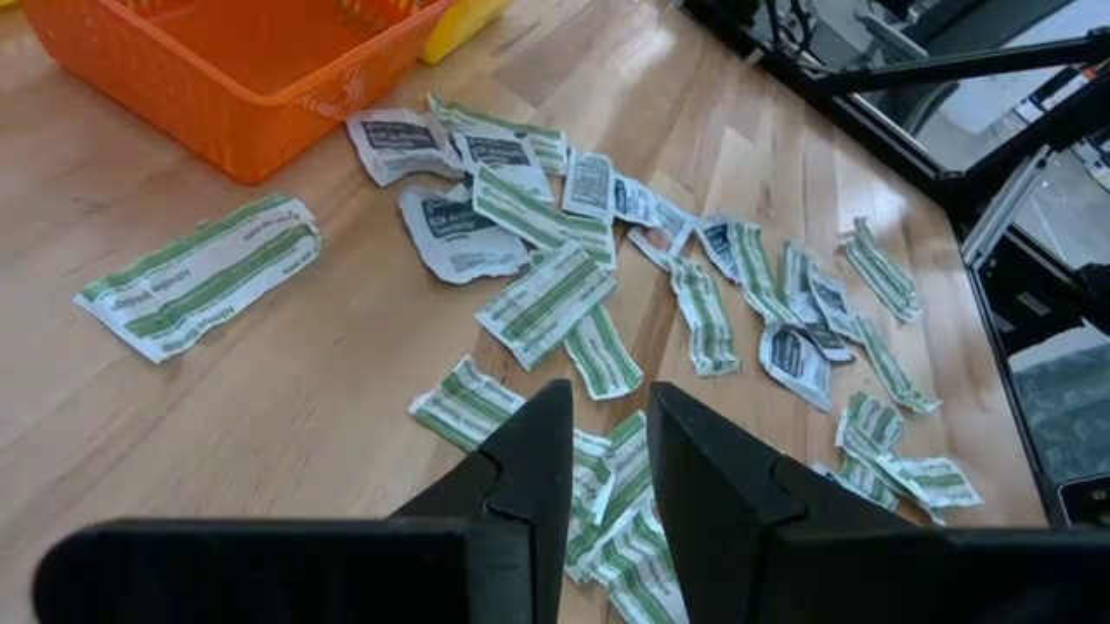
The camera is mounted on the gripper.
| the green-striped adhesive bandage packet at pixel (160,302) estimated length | 8.2cm |
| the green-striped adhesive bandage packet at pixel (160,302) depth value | 19.2cm |
